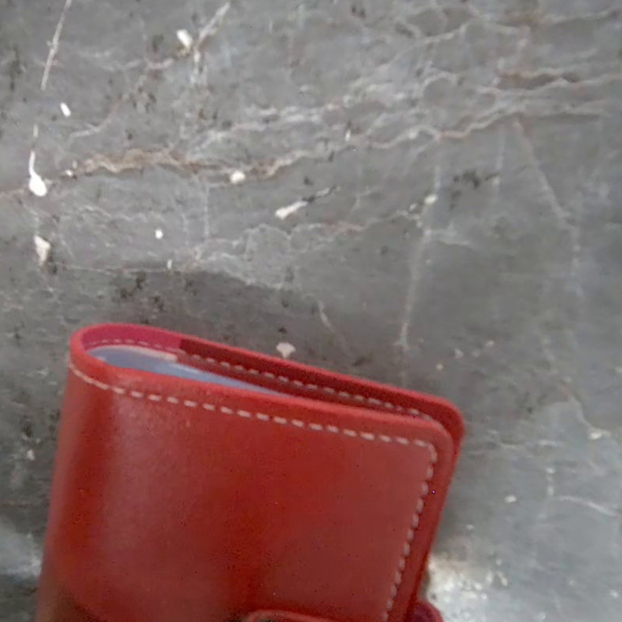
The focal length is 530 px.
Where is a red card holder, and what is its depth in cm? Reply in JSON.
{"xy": [251, 502], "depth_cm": 9.3}
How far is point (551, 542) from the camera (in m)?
0.11
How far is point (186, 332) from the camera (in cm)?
11.1
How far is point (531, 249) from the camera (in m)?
0.10
